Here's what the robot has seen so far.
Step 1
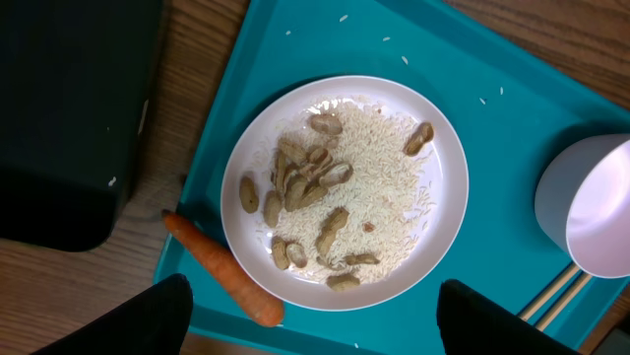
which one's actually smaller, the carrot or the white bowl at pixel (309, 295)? the carrot
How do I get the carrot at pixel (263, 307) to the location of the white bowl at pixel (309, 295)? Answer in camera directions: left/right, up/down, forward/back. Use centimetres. right by 3.5 cm, then up by 0.3 cm, then forward by 1.7 cm
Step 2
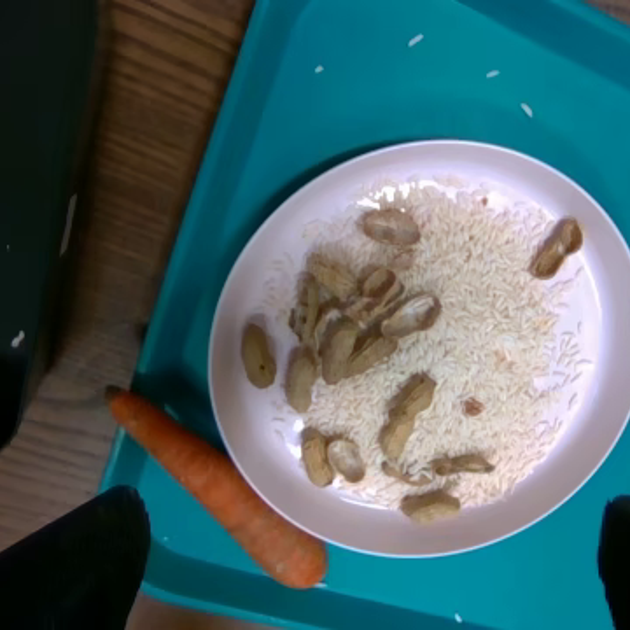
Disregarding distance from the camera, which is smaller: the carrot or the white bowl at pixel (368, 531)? the carrot
